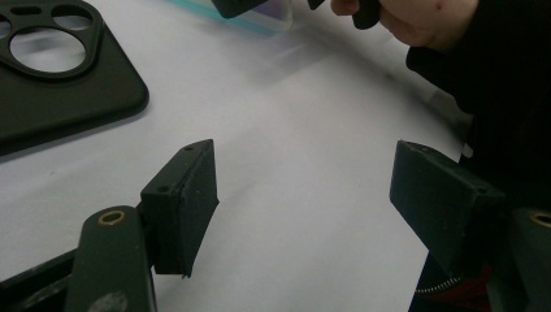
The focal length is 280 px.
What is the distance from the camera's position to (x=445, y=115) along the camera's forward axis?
0.307 m

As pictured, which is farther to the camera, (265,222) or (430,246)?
(265,222)

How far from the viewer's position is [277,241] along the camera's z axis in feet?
0.519

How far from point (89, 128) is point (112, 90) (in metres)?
0.023

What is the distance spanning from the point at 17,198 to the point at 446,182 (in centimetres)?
16.0

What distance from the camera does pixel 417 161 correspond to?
0.091 m

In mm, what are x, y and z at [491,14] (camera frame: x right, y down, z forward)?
(177, -115, 229)

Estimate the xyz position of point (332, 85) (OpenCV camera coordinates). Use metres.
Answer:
(0.049, -0.061, 0.243)

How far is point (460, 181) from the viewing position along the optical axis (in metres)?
0.073

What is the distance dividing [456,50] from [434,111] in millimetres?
72

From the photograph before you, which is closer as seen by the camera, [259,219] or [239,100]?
[259,219]

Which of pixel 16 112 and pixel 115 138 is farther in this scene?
pixel 115 138

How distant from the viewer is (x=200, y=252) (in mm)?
138

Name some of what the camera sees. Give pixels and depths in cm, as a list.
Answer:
- black case [59, 78]: 13.3 cm

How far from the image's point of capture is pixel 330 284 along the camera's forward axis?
6.31 inches

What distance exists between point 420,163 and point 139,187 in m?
0.125

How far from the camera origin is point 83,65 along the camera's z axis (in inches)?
5.53

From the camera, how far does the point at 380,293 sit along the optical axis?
172 millimetres
